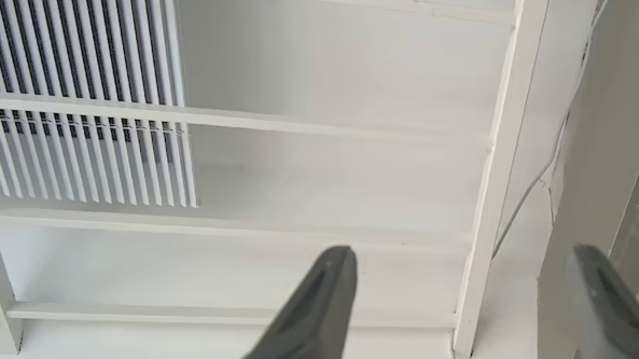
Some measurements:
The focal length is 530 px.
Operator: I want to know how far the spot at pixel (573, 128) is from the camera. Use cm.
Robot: The depth of the spot at pixel (573, 128) is 93.2cm.
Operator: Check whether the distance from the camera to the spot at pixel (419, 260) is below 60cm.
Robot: No
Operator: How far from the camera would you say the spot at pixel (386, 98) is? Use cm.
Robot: As far as I can tell, the spot at pixel (386, 98) is 105.6cm from the camera.
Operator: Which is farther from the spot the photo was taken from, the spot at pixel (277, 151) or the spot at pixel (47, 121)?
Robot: Between the spot at pixel (277, 151) and the spot at pixel (47, 121), the object deeper in the scene is the spot at pixel (277, 151).
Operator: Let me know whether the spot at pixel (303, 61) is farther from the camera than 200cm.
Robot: No
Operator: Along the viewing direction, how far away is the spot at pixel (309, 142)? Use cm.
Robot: The spot at pixel (309, 142) has a depth from the camera of 111.2cm.
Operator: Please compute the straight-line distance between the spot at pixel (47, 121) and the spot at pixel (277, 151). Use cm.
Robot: The spot at pixel (47, 121) and the spot at pixel (277, 151) are 38.8cm apart.
